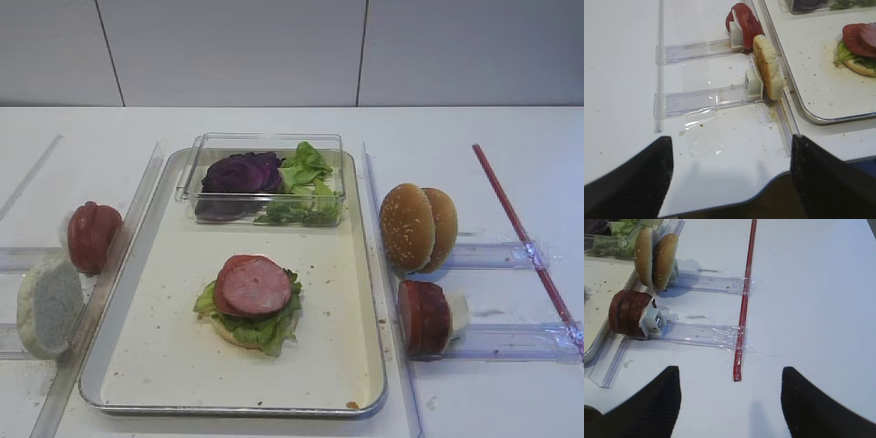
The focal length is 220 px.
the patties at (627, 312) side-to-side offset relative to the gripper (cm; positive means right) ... -13.3
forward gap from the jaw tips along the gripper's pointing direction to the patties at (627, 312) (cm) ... 17.6
